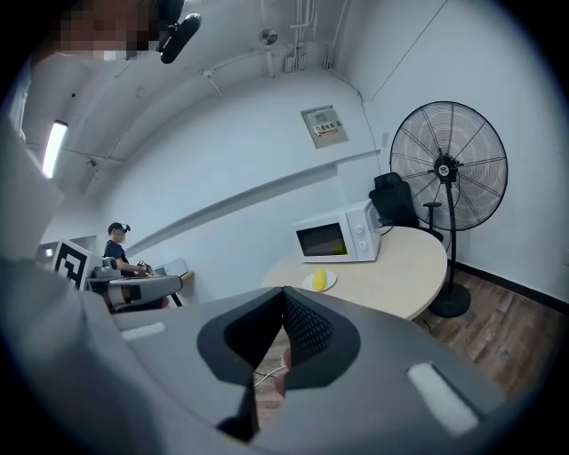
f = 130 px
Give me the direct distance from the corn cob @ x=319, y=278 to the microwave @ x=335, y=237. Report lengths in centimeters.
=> 21.7cm
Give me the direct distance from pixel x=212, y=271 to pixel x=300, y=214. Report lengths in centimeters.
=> 148.8cm
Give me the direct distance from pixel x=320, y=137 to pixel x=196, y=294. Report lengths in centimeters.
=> 291.3cm
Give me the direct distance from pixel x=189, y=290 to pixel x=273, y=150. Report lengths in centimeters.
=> 243.8cm
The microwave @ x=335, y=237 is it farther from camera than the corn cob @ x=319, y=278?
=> yes
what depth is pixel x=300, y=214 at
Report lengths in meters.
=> 1.661m
